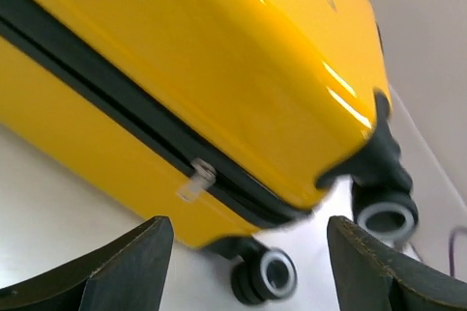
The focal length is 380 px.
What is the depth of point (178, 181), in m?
0.30
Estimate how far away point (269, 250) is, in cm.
39.8
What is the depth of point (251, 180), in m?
0.29
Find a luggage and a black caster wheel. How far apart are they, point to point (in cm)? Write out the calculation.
Luggage: pixel (209, 74), depth ~ 23.8 cm
Black caster wheel: pixel (383, 212), depth ~ 31.2 cm
Difference in the image plane ~ 16.2 cm
Depth difference = 31.2 - 23.8 = 7.4 cm
Straight-line distance = sqrt(difference in the image plane**2 + depth difference**2) = sqrt(16.2**2 + 7.4**2) = 17.8 cm
